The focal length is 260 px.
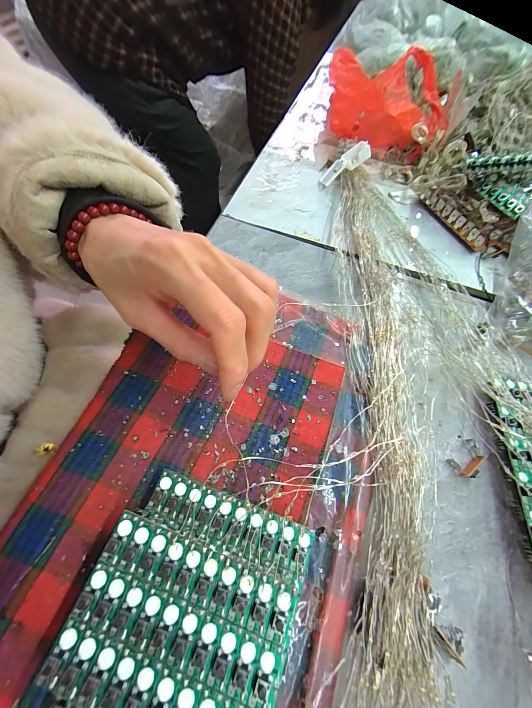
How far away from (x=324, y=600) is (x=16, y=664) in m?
0.157

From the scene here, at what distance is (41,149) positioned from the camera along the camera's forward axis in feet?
0.468

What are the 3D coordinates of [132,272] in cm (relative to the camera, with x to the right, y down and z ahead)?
(-6.3, -3.9, 12.4)

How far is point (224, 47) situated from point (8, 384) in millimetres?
881

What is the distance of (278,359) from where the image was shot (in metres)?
0.208

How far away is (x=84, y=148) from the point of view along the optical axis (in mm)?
155

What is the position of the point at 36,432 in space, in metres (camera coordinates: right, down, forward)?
(-0.193, 0.067, 0.222)

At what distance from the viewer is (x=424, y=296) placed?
0.799ft

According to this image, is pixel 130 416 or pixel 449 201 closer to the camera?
pixel 130 416

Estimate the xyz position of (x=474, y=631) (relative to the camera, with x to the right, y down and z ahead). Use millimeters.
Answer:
(118, 156, 149)

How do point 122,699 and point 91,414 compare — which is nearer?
point 122,699

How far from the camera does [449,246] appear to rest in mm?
267

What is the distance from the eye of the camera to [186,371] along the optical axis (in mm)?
200

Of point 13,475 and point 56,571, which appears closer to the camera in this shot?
point 56,571

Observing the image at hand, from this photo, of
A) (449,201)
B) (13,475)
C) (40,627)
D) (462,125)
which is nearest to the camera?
(40,627)

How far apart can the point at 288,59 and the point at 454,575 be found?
1.065 meters

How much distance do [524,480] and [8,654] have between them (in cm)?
30.5

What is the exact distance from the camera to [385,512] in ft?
0.526

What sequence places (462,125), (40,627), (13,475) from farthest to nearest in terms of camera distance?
(462,125), (13,475), (40,627)

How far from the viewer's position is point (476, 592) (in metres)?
0.156

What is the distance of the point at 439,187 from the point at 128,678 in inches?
16.72

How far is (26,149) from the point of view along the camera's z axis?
140mm

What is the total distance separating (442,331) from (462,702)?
8.86 inches
